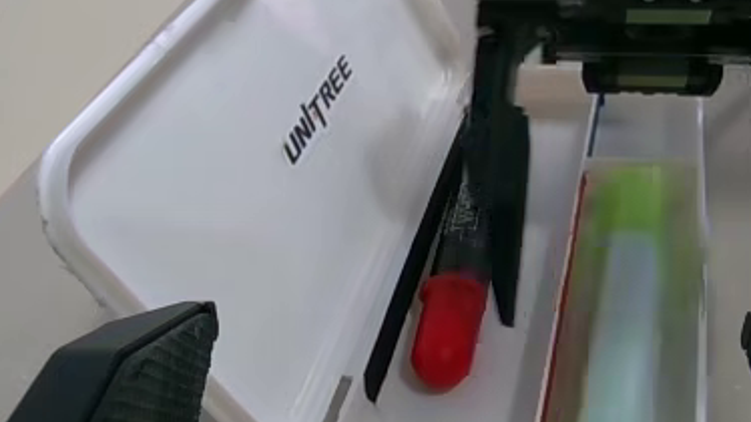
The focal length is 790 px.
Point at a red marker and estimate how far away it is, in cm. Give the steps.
Position in the image: (456, 290)
Endpoints: (431, 275), (487, 290)
Size in the image = √((487 − 431)² + (290 − 275)²) = 58 px
Actual size ≈ 1.6 cm
Distance = focal length × actual size ÷ size in the image = 790 × 1.6 ÷ 58 = 21.8 cm
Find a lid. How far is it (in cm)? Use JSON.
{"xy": [252, 169], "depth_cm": 20.3}
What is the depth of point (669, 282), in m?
0.22
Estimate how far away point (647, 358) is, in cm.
20.2
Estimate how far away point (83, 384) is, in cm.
7.1
